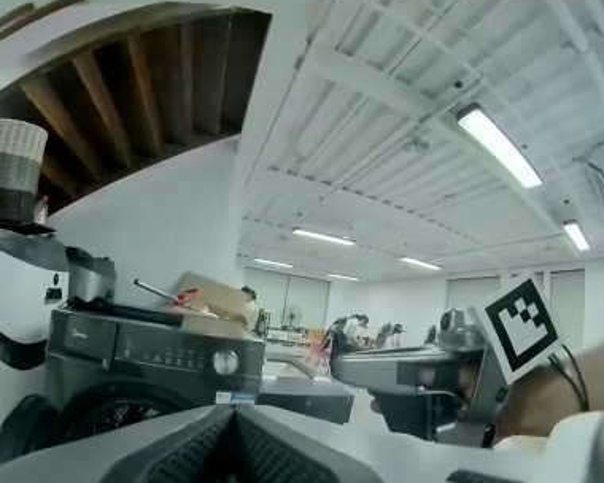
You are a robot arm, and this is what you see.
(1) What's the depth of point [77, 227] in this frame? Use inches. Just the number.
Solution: 56.4
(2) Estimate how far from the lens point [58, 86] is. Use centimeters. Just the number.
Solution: 77.8
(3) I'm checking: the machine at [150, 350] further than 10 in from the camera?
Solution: yes
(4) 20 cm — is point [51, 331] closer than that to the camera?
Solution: no
